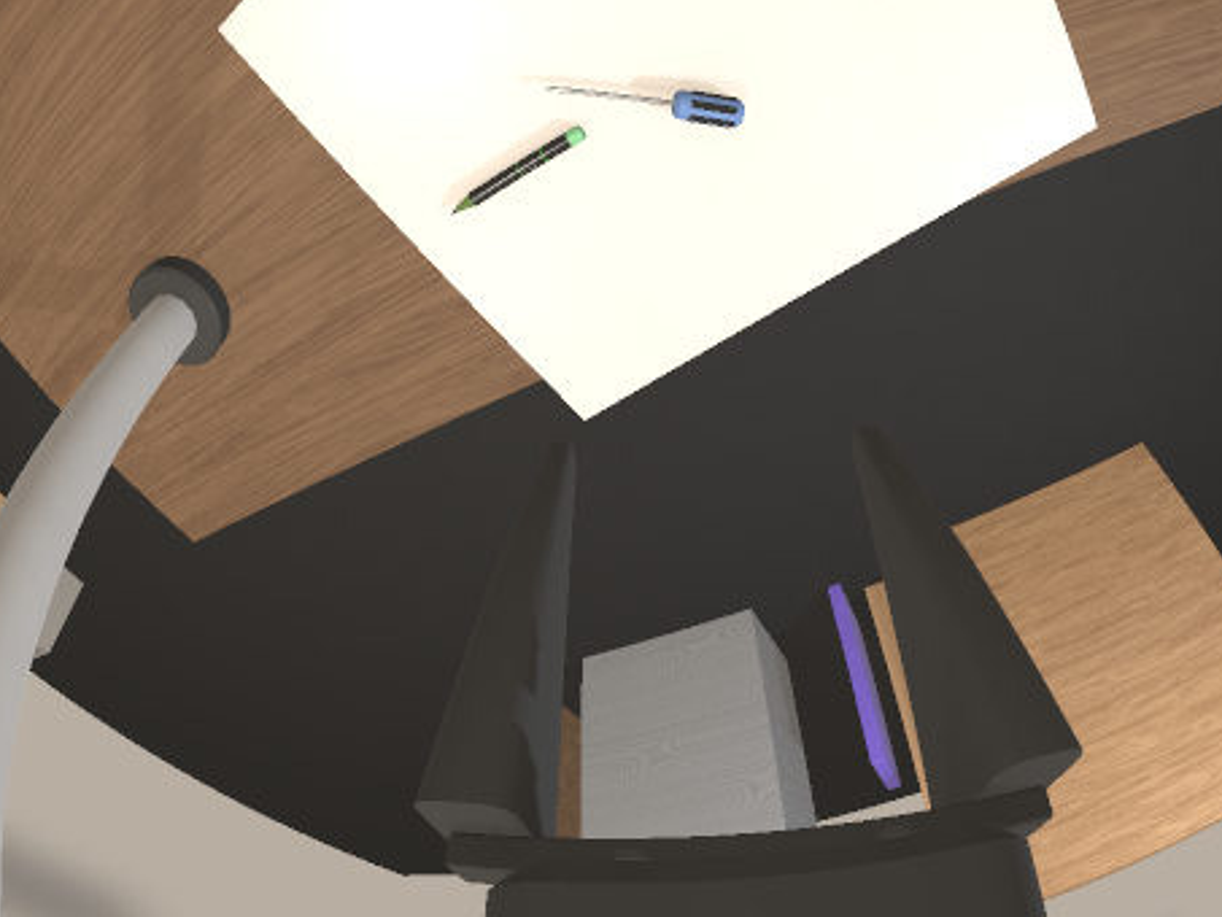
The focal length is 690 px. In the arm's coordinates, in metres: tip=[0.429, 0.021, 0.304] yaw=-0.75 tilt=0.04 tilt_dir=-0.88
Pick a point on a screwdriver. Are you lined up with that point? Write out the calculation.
Screwdriver: at (683, 106)
Spot straight below the gripper: (654, 110)
Offset right in the image ≈ 0.017 m
Offset up in the image ≈ 0.006 m
Image right, in the arm's axes = (cos(yaw), sin(yaw)) = (cos(-0.75), sin(-0.75)) = (0.732, -0.682)
Image up, in the arm's axes = (-sin(yaw), cos(yaw)) = (0.682, 0.732)
Move = offset right * image right + offset up * image up = 0.017 * (0.732, -0.682) + 0.006 * (0.682, 0.732) = (0.017, -0.007) m
Goal = tip + move = (0.429, 0.021) + (0.017, -0.007) = (0.446, 0.014) m
Distance to move = sqrt(0.017^2 + (-0.007)^2) = 0.018 m
Lined up (within 0.02 m)? 0.018 < 0.02, so yes
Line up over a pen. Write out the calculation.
Pen: at (521, 168)
Spot straight below the gripper: (654, 110)
Offset right in the image ≈ -0.083 m
Offset up in the image ≈ -0.027 m
Image right, in the arm's axes = (cos(yaw), sin(yaw)) = (cos(-0.75), sin(-0.75)) = (0.732, -0.682)
Image up, in the arm's axes = (-sin(yaw), cos(yaw)) = (0.682, 0.732)
Move = offset right * image right + offset up * image up = -0.083 * (0.732, -0.682) + (-0.027) * (0.682, 0.732) = (-0.079, 0.037) m
Goal = tip + move = (0.429, 0.021) + (-0.079, 0.037) = (0.350, 0.058) m
Distance to move = sqrt((-0.079)^2 + 0.037^2) = 0.087 m
Lined up before moving (within 0.02 m)? 0.087 >= 0.02, so no
